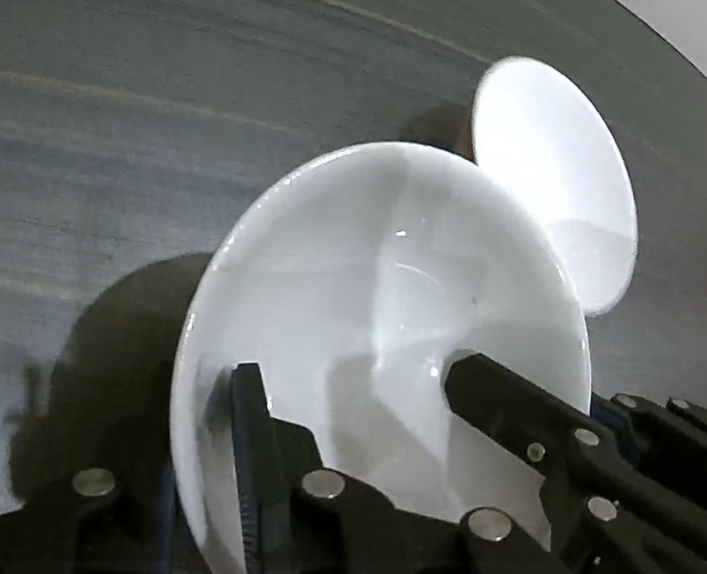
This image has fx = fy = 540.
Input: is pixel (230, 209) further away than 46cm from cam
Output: no
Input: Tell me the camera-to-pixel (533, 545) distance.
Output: about 7.2cm
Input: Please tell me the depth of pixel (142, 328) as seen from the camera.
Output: about 17.2cm
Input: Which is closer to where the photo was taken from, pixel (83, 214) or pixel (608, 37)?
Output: pixel (83, 214)
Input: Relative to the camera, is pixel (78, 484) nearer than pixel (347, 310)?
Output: yes
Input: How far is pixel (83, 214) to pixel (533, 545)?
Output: about 16.6cm
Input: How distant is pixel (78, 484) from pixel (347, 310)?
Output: about 8.4cm
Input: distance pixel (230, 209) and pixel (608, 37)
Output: about 36.9cm
